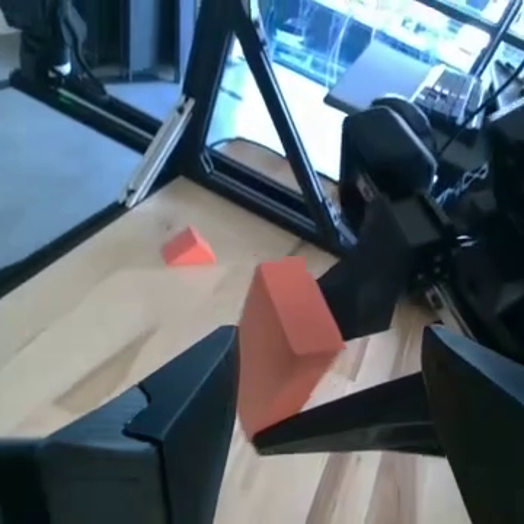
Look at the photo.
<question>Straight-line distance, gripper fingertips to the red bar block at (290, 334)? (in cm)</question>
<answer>1.5 centimeters</answer>
